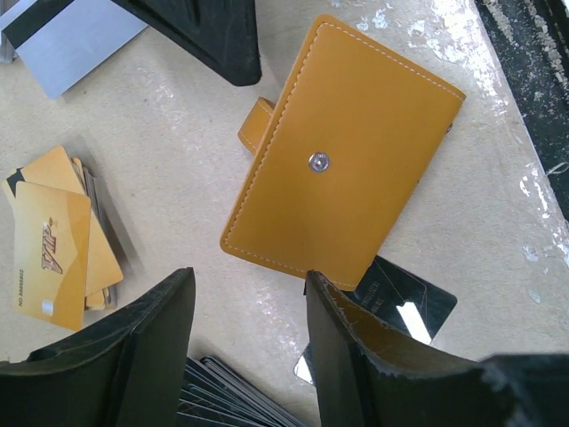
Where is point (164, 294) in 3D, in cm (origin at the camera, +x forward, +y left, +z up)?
(11.2, 3.6, -2.4)

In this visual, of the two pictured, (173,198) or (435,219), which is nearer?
(435,219)

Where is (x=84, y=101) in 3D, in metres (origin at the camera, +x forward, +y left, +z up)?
(0.227, 0.122, 0.068)

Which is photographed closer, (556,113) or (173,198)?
(556,113)

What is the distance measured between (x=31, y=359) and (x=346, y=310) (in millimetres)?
72

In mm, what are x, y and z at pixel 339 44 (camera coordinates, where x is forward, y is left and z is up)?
(154, -22, 68)

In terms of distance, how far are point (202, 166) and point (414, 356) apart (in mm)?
169

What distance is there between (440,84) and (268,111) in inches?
3.00

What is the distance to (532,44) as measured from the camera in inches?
6.96

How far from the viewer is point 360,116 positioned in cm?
16.3

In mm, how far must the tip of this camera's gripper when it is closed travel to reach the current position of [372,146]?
78

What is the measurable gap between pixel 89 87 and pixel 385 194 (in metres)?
0.183

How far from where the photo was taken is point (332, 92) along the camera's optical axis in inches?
6.25

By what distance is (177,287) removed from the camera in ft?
0.387

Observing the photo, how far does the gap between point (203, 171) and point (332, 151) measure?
8.4 centimetres

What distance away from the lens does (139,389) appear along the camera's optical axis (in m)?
0.081

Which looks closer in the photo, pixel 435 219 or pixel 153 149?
pixel 435 219

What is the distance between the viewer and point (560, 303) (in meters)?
0.184

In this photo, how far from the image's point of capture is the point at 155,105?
0.217 m

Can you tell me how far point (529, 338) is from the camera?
19.0 cm

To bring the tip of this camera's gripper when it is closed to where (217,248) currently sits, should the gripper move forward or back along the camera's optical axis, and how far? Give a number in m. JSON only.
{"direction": "forward", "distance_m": 0.073}

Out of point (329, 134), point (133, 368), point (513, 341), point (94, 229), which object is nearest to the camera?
point (133, 368)

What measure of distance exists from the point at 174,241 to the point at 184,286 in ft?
0.349

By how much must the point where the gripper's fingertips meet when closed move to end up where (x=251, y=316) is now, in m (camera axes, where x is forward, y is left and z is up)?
(0.074, 0.006, -0.034)

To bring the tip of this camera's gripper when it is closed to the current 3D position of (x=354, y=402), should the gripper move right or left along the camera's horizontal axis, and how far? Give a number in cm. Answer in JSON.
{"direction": "right", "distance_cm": 2.7}

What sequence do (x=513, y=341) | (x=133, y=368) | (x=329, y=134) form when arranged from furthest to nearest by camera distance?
(x=513, y=341)
(x=329, y=134)
(x=133, y=368)

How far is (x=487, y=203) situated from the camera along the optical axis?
0.186 meters
